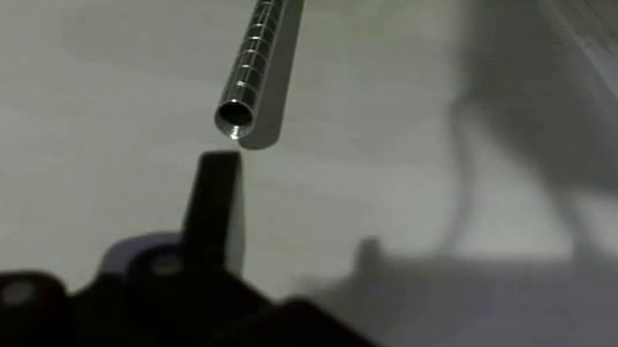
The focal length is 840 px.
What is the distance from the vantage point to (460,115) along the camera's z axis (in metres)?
0.538

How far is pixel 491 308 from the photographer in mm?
378

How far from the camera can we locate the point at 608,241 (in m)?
0.438

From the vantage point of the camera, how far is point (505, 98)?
575mm

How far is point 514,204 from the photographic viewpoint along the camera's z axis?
0.452 m

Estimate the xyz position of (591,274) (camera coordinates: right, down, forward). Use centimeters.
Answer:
(13.8, 4.9, 41.4)

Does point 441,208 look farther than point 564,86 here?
No

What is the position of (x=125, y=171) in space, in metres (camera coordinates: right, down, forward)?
(-0.093, -0.001, 0.425)

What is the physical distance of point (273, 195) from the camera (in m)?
0.424

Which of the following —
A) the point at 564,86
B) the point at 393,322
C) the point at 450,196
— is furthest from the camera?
the point at 564,86

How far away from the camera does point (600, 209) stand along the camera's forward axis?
46.3cm

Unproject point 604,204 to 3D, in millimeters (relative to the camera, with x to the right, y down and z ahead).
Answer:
(164, 17, 467)

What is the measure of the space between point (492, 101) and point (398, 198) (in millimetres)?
162

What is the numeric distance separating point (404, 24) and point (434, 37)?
0.098 ft

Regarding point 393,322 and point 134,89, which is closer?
point 393,322

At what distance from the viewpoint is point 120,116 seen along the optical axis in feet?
1.550

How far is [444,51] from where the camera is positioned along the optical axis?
634 mm

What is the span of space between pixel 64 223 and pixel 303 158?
0.136 m

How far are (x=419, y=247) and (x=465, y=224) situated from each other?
3.7 cm

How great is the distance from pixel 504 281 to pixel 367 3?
36.3 centimetres

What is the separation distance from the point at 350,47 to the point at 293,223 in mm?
242

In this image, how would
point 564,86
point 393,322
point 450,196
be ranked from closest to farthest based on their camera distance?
point 393,322 → point 450,196 → point 564,86
